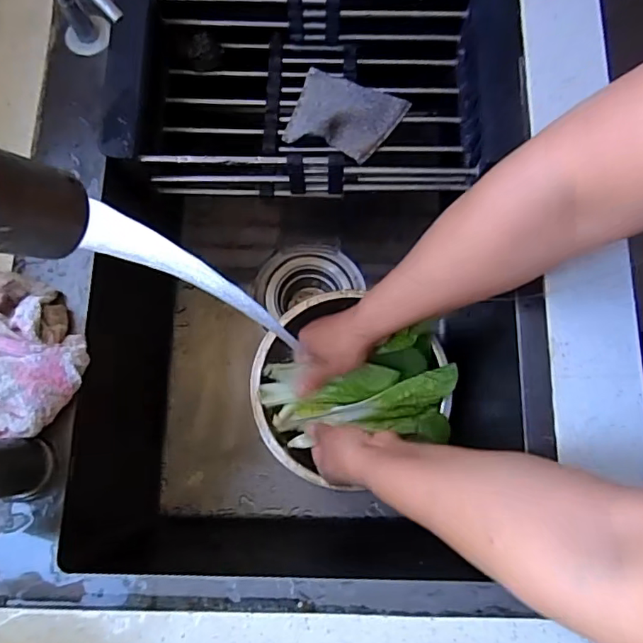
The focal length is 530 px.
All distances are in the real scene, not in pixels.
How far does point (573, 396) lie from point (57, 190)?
0.41 metres

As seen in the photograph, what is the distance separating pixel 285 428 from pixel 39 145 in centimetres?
36.9

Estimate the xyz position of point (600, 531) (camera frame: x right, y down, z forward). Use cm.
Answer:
(15.9, 11.9, 29.9)

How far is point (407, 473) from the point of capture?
42.8 centimetres

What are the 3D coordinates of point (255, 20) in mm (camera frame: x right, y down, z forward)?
(-71, -322, 561)

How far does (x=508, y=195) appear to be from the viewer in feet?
1.18

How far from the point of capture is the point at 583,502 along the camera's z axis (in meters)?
0.32

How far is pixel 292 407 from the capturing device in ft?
1.84

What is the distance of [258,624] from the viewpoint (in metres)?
0.38

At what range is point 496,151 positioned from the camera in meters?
0.47

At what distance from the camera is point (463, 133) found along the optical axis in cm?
56.7

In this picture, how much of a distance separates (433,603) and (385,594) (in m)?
0.04

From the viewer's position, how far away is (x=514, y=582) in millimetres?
325

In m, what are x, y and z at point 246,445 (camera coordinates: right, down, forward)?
(-0.088, 0.147, 0.622)

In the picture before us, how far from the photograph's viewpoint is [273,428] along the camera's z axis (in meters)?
0.57

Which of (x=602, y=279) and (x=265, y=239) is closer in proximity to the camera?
(x=602, y=279)

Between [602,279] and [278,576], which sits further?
[602,279]

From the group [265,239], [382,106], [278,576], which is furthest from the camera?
[265,239]

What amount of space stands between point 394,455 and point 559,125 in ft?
0.94

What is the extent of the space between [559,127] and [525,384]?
0.649 feet

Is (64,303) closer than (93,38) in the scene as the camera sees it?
Yes

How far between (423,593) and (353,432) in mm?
156

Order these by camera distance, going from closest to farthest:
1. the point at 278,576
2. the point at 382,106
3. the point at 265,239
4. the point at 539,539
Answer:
the point at 539,539 → the point at 278,576 → the point at 382,106 → the point at 265,239
